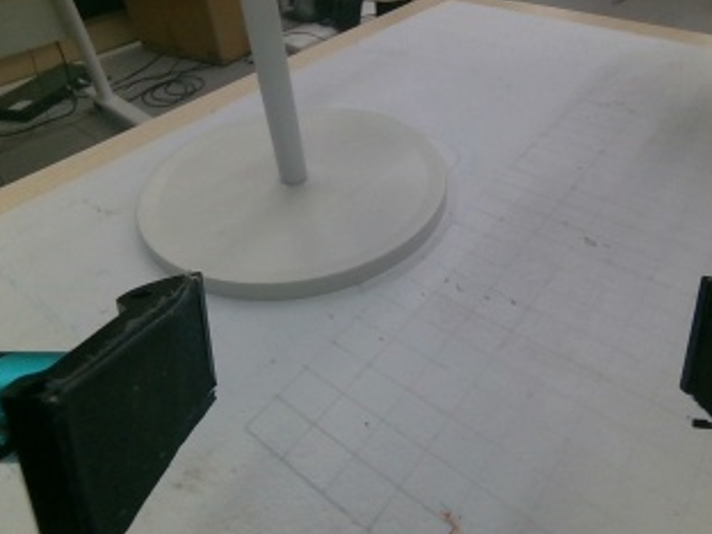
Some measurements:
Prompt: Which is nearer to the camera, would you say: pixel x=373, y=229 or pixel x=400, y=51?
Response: Pixel x=373, y=229

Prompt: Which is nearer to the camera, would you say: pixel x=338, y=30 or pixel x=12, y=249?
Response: Pixel x=12, y=249

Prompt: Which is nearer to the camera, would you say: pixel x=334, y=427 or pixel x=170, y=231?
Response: Pixel x=334, y=427

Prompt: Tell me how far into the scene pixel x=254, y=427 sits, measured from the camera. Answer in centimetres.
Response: 23 centimetres

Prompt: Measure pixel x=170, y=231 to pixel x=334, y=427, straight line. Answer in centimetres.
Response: 17 centimetres

